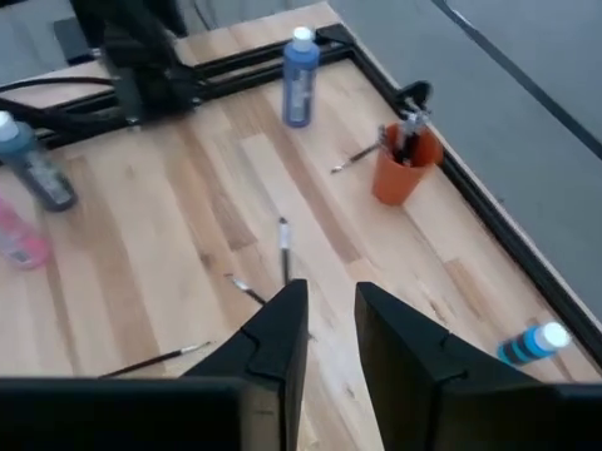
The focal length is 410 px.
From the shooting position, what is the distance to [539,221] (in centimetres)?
166.7

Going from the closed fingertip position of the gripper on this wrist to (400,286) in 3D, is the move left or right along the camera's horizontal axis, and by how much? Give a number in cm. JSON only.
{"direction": "right", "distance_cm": 12.7}

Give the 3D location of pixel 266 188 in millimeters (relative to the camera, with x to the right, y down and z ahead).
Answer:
(-53, -57, 626)

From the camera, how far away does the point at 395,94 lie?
708 mm

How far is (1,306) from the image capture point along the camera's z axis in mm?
511

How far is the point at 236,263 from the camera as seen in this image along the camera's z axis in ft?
1.839

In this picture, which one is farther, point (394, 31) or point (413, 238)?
point (394, 31)

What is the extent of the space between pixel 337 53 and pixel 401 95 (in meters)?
0.159

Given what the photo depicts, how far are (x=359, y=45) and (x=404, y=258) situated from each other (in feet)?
1.438

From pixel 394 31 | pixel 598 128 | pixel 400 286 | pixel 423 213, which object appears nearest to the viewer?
pixel 400 286

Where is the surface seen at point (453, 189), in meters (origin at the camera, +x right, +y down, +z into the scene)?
(0.240, -0.056, 0.644)

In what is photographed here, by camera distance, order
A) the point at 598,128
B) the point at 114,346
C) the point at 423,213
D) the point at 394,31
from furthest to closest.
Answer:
the point at 394,31 > the point at 598,128 > the point at 423,213 > the point at 114,346

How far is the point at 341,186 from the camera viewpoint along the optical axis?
0.635 m

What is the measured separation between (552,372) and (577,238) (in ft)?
4.545

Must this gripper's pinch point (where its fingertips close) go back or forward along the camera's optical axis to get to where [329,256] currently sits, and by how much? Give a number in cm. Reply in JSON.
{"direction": "forward", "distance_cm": 46.5}

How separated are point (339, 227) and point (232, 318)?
0.660ft

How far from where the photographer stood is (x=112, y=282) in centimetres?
53.5

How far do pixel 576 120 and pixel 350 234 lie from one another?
1933mm

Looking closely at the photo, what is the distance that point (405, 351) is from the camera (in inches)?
2.76

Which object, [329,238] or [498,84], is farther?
[498,84]

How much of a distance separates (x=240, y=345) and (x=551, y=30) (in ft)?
9.489

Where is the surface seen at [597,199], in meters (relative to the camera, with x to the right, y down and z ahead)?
(1.267, -0.110, 1.737)

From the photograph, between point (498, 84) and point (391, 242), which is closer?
point (391, 242)

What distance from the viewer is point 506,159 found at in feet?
5.970

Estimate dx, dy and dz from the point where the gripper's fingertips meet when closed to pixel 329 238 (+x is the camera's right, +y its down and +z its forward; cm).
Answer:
(3.1, 0.0, 47.9)

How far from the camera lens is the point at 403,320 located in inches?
3.19

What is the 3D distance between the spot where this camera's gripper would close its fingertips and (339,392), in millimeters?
419
